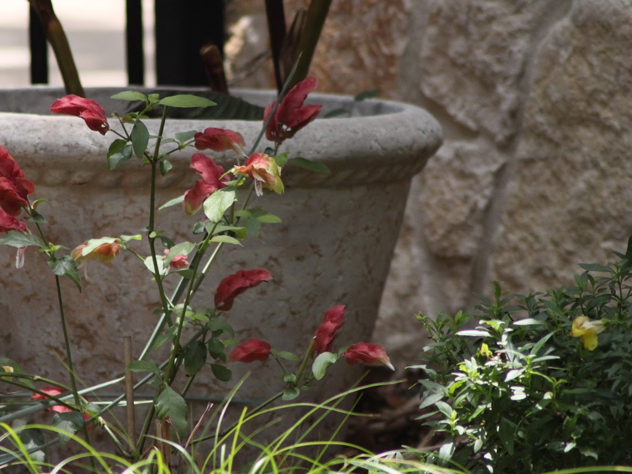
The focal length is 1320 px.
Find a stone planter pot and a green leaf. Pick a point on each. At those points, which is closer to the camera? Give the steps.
Stone planter pot: at (115, 203), depth ≈ 114.1 cm
Green leaf: at (186, 101), depth ≈ 97.8 cm
Compare the depths: 97.8 < 114.1
Closer to the camera: green leaf
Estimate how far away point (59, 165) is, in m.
1.119
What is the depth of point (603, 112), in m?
1.360
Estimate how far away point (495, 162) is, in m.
1.489
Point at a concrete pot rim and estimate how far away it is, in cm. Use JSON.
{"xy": [85, 145], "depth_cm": 110.9}
